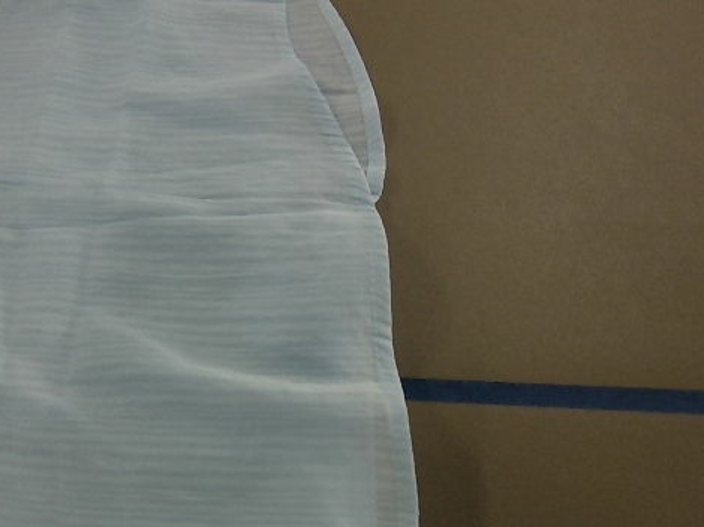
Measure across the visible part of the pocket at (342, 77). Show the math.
True span ≈ 3.1 cm
Endpoints: (312, 93), (364, 67)
Span in the image = sqrt((364 - 312)^2 + (93 - 67)^2) = 58 px
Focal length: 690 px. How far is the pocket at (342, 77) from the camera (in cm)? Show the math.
Distance = focal length * true span / span in the image = 690 * 3.1 / 58 = 36.9 cm
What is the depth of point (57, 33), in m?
0.395
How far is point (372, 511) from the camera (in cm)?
27.0
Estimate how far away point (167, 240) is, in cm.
33.4
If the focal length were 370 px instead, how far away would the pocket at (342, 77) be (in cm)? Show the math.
Distance = focal length * true span / span in the image = 370 * 3.1 / 58 = 19.8 cm
